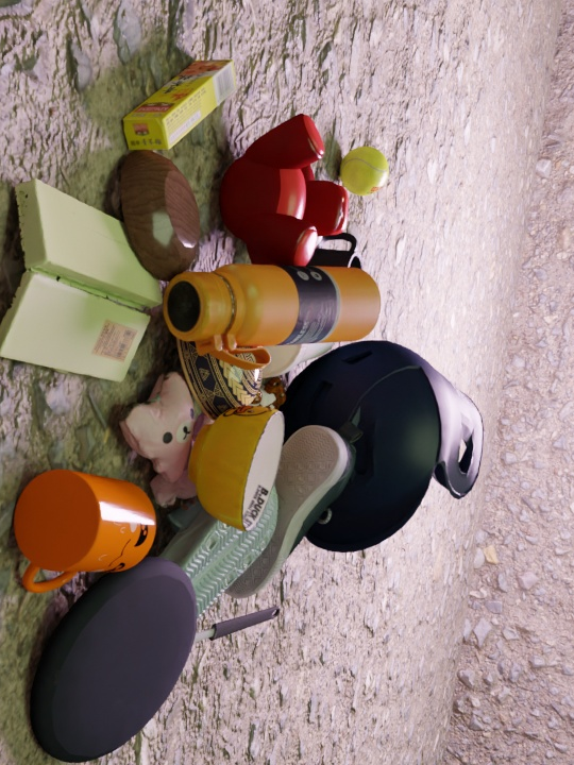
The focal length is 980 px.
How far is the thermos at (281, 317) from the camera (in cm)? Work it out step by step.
Edges: (162, 312), (380, 312)
Real span across the view ≈ 20.3 cm
Span in the image = 380 - 162 = 218 px
Distance from the camera = focal length · real span / span in the image = 980 · 20.3 / 218 = 91.3 cm
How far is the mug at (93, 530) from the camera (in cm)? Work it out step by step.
Edges: (12, 530), (156, 530)
Real span across the view ≈ 11.6 cm
Span in the image = 156 - 12 = 144 px
Distance from the camera = focal length · real span / span in the image = 980 · 11.6 / 144 = 78.9 cm
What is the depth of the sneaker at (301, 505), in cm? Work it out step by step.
Edges: (315, 424), (248, 596)
Real span across the view ≈ 20.8 cm
Span in the image = √((315 - 248)² + (596 - 424)²) = 185 px
Distance from the camera = focal length · real span / span in the image = 980 · 20.8 / 185 = 110.2 cm
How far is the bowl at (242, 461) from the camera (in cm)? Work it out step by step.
Edges: (246, 407), (245, 530)
Real span across the view ≈ 11.5 cm
Span in the image = √((246 - 245)² + (530 - 407)²) = 123 px
Distance from the camera = focal length · real span / span in the image = 980 · 11.5 / 123 = 91.6 cm
